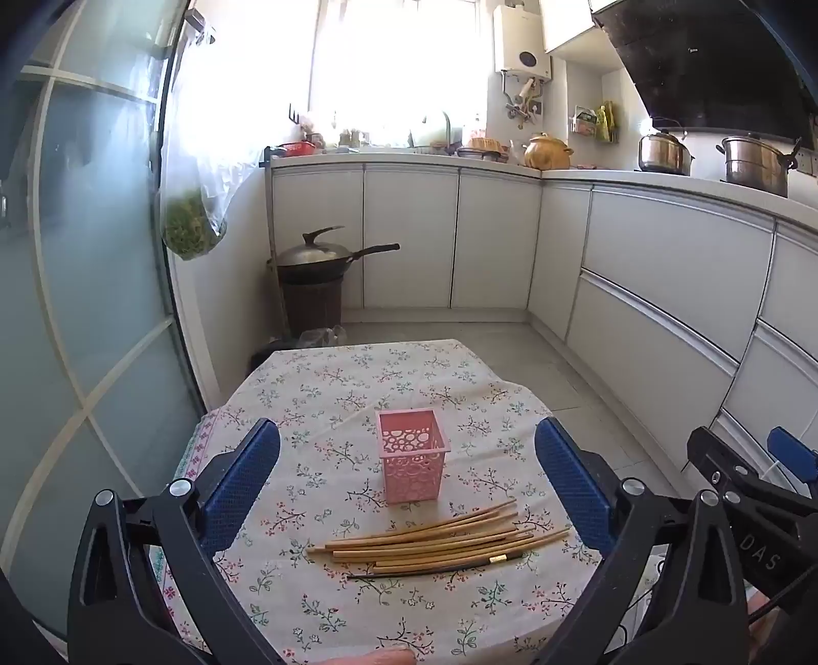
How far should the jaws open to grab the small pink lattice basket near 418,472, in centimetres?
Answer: I'd put it at 7.5 cm.
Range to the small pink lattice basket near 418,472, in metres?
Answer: It's 0.344 m away.
